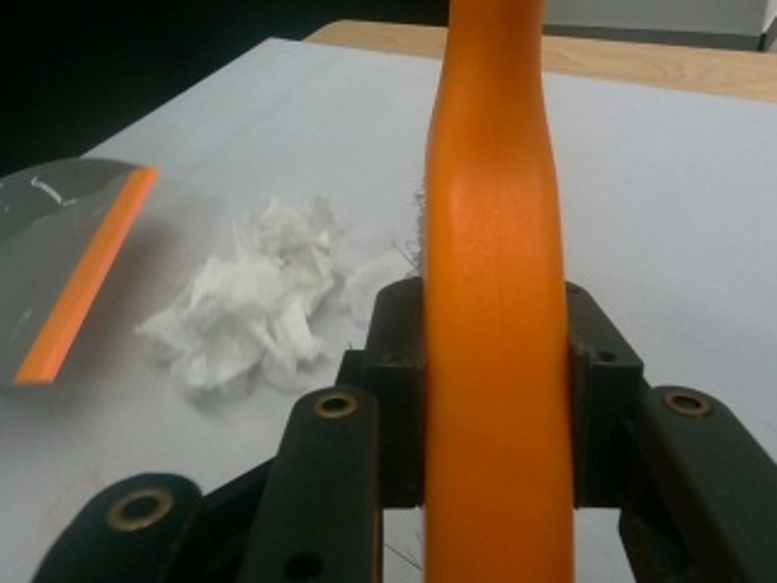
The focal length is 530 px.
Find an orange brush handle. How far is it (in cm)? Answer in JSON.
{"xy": [498, 423], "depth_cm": 7.8}
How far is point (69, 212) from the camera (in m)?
0.334
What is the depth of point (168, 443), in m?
0.249
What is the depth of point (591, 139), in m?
0.334
